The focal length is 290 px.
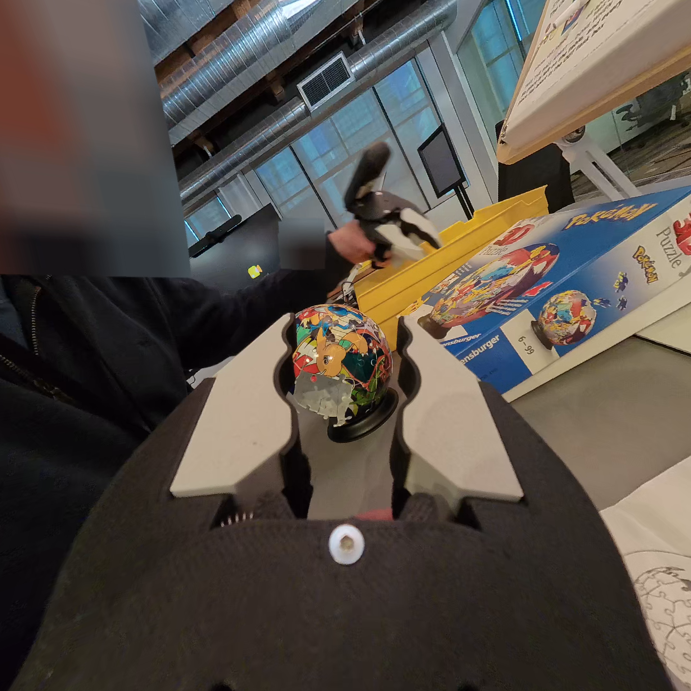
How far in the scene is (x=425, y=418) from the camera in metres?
0.079

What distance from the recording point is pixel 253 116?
4034mm

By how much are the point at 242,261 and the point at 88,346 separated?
3748mm

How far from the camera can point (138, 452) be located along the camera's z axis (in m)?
0.069

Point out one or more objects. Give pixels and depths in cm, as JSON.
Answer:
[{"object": "colourful puzzle ball", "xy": [342, 355], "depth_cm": 25.3}, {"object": "black stand", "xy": [364, 422], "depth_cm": 29.3}, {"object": "drawn globe", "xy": [667, 610], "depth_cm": 9.4}, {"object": "bin", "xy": [411, 284], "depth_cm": 41.3}, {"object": "blue puzzle box", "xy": [560, 284], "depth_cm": 19.2}]

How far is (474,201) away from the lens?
15.256 feet

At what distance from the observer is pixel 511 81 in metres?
4.077

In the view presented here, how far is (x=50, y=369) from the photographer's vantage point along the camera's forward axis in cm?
24.8

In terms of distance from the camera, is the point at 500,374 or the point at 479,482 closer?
the point at 479,482

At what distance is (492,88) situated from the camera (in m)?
4.084

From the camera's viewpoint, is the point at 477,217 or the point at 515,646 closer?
the point at 515,646

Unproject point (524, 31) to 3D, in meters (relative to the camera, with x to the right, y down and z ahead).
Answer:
(2.385, -4.178, 3.862)

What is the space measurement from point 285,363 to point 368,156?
0.397 metres

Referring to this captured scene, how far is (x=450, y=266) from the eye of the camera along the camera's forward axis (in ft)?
1.331

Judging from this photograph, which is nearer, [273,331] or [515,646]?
[515,646]

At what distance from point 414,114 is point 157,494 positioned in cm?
587.0

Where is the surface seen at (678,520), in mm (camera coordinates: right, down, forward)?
(129, 68, 113)

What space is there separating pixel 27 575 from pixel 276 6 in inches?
147.81
